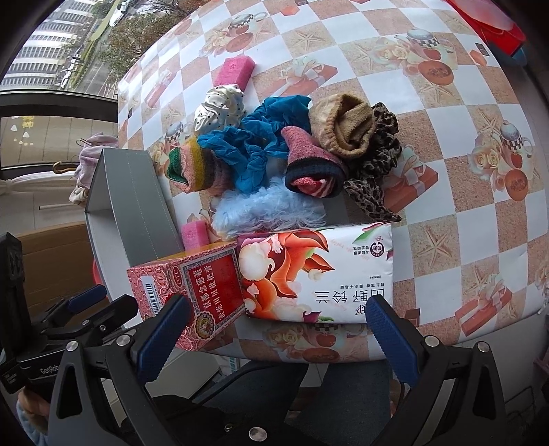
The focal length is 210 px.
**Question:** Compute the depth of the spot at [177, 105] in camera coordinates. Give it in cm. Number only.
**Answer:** 30.1

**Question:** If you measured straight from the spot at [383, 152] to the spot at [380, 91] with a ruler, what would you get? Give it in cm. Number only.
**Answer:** 10.2

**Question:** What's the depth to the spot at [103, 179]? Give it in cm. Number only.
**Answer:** 29.9

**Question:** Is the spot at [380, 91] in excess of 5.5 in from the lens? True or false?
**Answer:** True

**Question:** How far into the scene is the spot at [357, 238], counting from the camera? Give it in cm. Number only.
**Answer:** 17.0

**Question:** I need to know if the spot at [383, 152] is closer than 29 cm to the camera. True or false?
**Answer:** True

